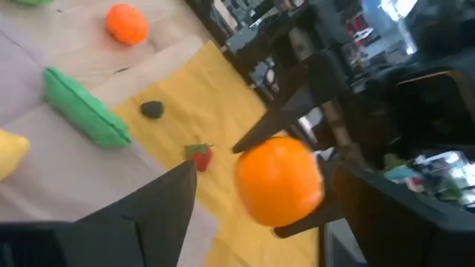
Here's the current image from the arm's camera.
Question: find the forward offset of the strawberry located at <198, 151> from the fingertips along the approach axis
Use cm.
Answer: 20 cm

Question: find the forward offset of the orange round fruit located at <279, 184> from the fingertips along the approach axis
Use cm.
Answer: 2 cm

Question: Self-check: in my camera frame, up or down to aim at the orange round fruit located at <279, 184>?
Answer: Down

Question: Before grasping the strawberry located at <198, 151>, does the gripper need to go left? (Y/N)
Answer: Y

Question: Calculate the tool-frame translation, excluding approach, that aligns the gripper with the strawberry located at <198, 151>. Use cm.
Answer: Left by 6 cm, down by 8 cm

